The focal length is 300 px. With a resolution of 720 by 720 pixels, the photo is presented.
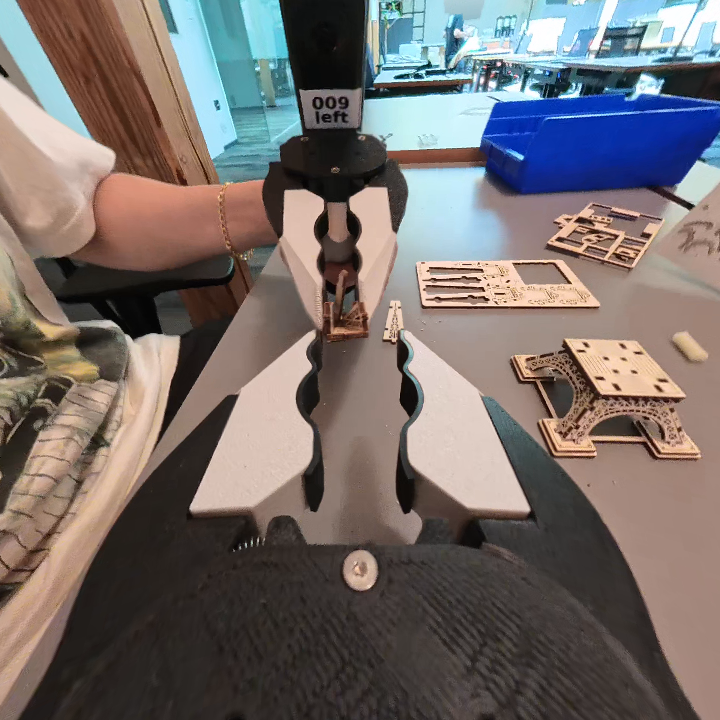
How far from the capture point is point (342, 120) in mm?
211

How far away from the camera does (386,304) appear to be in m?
0.305

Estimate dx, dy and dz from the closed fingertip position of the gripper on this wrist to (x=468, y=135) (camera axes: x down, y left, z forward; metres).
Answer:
(-0.543, -0.269, 0.597)

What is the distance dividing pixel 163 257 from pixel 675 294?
0.536 m

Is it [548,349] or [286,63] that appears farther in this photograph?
[286,63]

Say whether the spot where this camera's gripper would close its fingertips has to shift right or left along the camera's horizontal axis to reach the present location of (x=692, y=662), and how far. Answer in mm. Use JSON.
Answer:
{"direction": "right", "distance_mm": 134}

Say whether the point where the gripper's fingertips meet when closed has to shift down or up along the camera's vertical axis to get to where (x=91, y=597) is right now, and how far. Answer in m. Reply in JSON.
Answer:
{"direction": "down", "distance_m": 0.053}

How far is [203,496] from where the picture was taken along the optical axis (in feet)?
0.211

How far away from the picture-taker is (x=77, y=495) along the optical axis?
20.8 cm

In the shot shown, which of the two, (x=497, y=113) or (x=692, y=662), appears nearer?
(x=692, y=662)

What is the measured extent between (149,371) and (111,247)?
147 mm

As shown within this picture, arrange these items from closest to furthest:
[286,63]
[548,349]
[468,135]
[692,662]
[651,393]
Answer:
[692,662] < [651,393] < [548,349] < [468,135] < [286,63]

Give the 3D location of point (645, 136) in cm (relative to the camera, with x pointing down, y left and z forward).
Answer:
(-33.2, -42.3, 44.8)

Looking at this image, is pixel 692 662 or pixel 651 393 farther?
pixel 651 393

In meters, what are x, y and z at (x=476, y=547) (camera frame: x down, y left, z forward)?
(0.038, -0.024, 0.061)

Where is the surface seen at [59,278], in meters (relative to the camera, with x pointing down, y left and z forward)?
(-0.345, 1.271, 1.279)

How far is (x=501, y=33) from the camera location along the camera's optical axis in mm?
4559

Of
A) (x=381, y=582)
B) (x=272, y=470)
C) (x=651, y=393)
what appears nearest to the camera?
(x=381, y=582)

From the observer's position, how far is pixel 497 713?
3.7 cm

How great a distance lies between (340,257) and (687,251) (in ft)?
1.160

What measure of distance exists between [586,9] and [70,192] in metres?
6.565

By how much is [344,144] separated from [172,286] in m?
0.336

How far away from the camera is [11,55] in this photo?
1.846m

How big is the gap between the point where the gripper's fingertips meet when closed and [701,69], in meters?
3.785

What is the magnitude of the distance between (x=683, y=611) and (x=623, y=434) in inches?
3.59

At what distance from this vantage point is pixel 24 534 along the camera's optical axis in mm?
181

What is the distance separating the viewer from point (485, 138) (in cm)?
59.1
